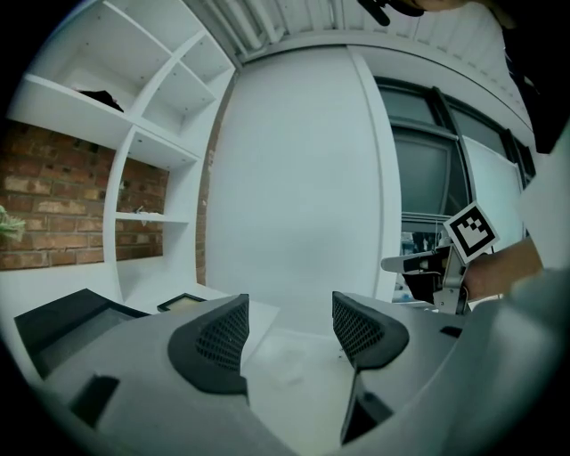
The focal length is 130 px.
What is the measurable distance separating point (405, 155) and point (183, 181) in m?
1.460

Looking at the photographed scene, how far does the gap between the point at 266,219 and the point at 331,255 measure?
1.229 ft

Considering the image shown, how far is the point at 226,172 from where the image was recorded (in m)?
0.784

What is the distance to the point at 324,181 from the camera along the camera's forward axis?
0.629 m

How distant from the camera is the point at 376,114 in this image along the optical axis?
1.780 feet

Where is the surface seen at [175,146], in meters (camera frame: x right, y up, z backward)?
(-0.373, 0.272, -0.330)

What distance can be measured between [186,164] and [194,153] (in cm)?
7.0

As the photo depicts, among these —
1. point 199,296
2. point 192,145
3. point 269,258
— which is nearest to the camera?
point 199,296

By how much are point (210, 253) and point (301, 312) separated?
0.662 m

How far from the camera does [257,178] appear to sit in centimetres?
72.4

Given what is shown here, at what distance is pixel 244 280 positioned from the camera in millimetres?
734

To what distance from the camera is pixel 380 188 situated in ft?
1.830

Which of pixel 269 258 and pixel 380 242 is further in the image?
pixel 269 258

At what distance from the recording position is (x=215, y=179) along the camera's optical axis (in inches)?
31.76

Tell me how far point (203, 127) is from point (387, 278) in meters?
1.067

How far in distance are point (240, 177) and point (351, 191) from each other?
62.4cm

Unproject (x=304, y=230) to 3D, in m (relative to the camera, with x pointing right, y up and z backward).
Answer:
(0.079, -0.011, -0.651)

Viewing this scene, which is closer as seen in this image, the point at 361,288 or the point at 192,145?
the point at 192,145

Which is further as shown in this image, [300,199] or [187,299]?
[300,199]

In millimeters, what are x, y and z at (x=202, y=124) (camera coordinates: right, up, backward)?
(-373, 455, -443)

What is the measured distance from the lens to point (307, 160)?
2.141ft

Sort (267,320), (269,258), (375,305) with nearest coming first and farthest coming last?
1. (375,305)
2. (267,320)
3. (269,258)

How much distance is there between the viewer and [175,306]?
244 mm
